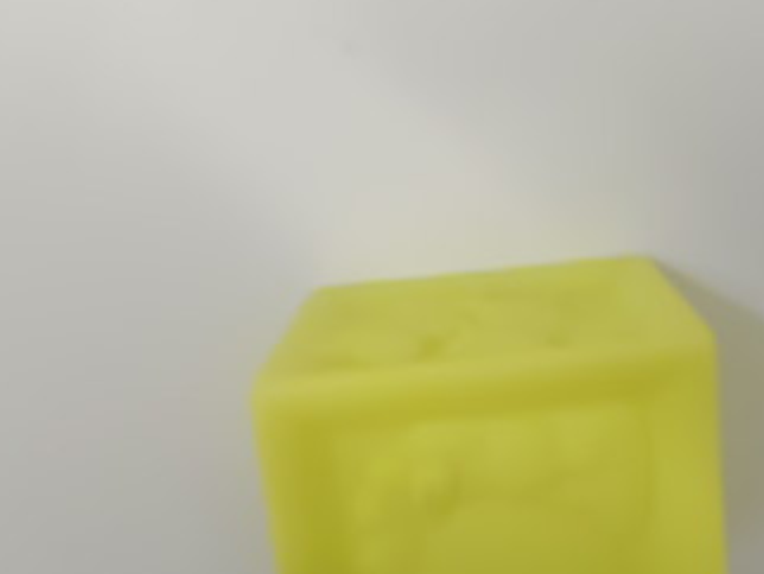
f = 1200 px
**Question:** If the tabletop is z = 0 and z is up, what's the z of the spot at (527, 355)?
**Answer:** Approx. 4.6 cm

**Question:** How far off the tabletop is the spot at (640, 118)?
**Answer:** Approx. 0.0 cm

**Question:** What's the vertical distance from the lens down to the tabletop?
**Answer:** Approx. 18.4 cm

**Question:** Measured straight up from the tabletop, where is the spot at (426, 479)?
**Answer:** Approx. 4.8 cm

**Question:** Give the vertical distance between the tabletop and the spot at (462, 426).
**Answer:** Approx. 4.8 cm

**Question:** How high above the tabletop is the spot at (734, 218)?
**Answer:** Approx. 0.0 cm

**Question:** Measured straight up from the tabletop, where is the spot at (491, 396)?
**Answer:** Approx. 4.8 cm

